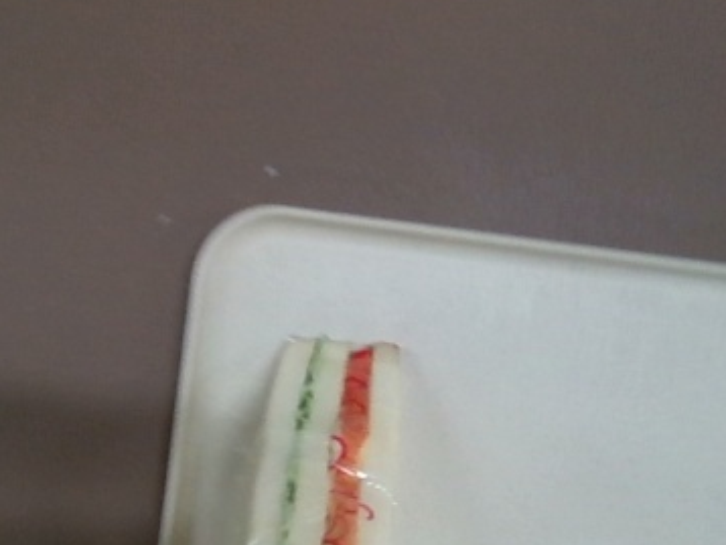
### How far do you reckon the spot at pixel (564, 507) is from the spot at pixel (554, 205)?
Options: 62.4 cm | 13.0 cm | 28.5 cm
13.0 cm

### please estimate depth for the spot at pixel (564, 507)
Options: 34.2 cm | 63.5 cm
34.2 cm

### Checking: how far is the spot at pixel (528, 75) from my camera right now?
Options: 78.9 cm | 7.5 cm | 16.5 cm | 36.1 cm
36.1 cm

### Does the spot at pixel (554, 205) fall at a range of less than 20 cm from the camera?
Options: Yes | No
No

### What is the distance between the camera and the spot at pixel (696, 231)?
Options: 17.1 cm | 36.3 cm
36.3 cm

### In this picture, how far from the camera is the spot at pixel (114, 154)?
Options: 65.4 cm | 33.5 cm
33.5 cm

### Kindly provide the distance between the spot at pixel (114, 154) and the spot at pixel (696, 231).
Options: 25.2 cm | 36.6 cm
25.2 cm

